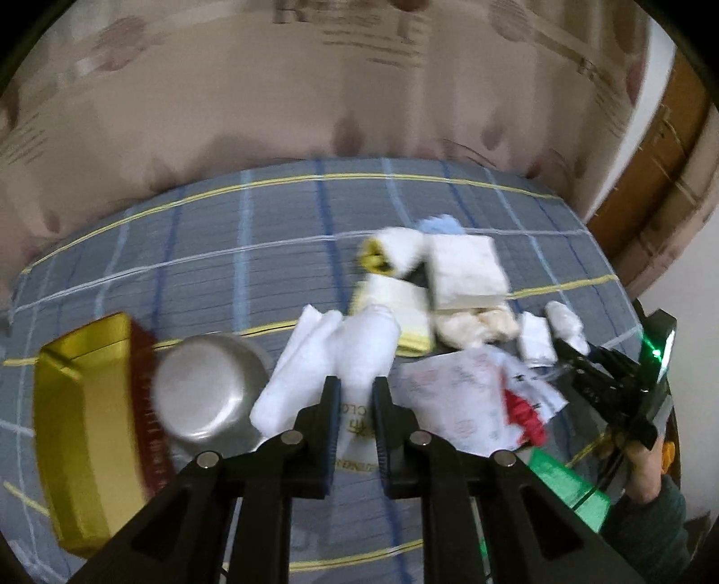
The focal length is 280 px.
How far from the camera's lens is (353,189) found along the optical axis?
0.356m

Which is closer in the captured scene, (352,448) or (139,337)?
(352,448)

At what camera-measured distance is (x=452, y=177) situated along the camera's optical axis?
0.397 m

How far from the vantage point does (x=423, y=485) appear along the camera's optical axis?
0.202 ft

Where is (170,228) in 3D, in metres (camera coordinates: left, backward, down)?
(0.250, -0.301, -0.110)

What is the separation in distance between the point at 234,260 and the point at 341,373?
0.221 m

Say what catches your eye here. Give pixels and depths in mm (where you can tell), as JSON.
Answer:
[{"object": "gold tin", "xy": [85, 431]}, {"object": "steel bowl", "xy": [202, 391], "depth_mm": 178}]

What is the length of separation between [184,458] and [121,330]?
0.128m

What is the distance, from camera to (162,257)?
28.0cm

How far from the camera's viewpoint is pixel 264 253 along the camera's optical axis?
0.965 ft

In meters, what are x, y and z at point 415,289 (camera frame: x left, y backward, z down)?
(-0.059, -0.263, -0.019)

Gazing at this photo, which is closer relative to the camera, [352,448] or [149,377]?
[352,448]

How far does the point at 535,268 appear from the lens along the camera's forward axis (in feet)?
1.089

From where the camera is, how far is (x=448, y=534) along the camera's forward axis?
41mm

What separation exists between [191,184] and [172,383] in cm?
30.4

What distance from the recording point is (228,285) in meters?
0.270

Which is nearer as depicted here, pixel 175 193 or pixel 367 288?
pixel 367 288

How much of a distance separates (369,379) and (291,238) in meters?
0.233
